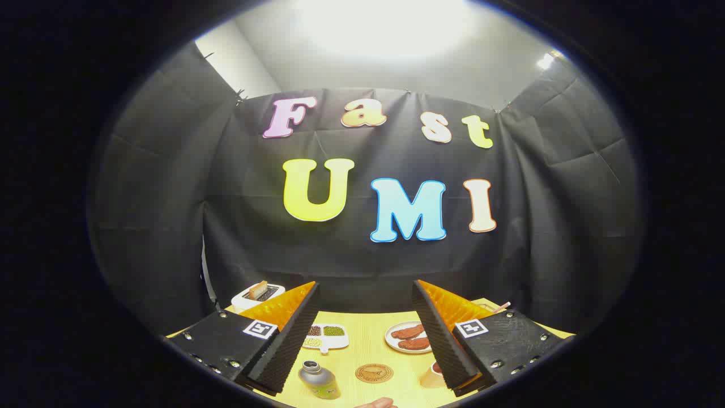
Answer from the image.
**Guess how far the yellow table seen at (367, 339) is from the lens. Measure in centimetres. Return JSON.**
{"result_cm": 44}

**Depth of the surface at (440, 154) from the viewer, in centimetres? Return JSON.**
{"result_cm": 81}

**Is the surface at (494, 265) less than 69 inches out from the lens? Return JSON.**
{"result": true}

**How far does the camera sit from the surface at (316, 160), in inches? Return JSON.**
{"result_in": 30}

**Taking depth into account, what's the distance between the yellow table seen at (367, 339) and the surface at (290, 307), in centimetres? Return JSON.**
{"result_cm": 51}

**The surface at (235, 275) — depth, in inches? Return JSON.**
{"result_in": 26}

